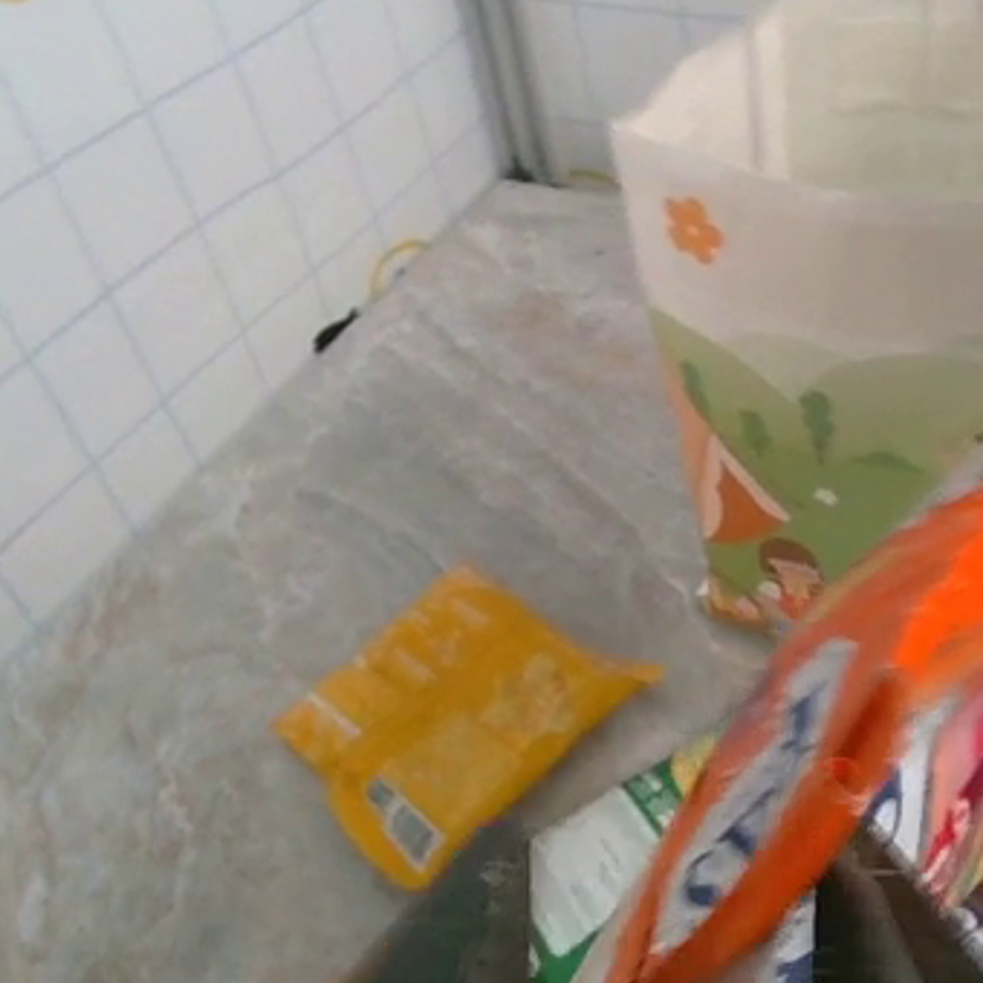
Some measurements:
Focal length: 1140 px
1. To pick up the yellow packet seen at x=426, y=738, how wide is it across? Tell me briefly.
0.13 metres, roughly.
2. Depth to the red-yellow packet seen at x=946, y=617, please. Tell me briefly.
That's 0.10 metres.
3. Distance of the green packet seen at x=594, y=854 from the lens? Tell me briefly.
I'd estimate 0.46 metres.
